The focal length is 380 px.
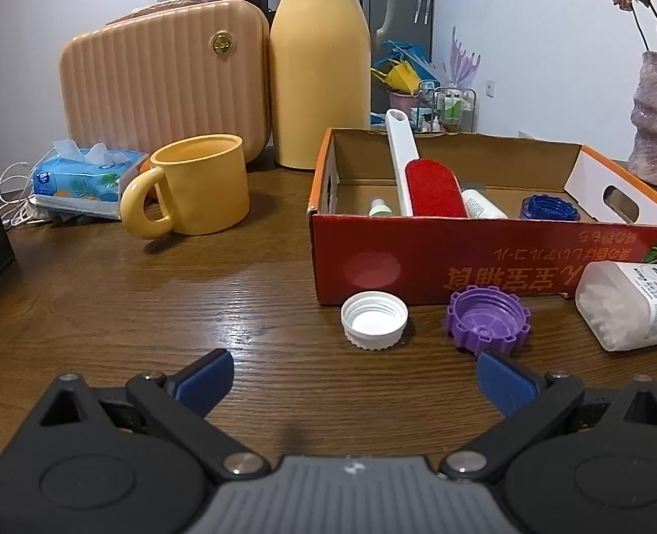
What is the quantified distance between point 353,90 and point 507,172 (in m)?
0.23

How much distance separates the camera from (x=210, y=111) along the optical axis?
450 mm

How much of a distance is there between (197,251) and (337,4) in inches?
13.61

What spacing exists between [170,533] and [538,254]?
10.02 inches

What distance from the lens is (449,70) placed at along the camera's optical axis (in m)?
2.21

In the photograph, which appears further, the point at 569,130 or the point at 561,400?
the point at 569,130

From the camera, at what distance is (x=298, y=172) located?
500mm

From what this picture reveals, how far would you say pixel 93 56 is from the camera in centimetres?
38.6

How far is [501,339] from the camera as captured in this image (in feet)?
0.66

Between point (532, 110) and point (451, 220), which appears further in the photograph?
point (532, 110)

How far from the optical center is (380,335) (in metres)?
0.22

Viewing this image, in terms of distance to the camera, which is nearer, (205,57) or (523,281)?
(523,281)

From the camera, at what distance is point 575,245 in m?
0.22

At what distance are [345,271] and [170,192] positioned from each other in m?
0.20

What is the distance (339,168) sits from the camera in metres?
0.44

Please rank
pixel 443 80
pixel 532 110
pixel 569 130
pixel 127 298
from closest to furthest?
1. pixel 127 298
2. pixel 569 130
3. pixel 532 110
4. pixel 443 80

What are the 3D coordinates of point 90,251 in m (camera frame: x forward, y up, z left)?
(0.346, 0.015, 0.252)

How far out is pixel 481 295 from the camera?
239mm

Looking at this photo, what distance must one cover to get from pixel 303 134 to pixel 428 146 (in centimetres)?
16.3

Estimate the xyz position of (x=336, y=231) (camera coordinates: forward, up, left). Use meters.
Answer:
(0.230, 0.021, -0.005)

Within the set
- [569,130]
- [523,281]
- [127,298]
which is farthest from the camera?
[569,130]

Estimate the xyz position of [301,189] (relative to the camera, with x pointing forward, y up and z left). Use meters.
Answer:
(0.449, 0.092, 0.033)

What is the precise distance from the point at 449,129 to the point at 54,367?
216.0cm
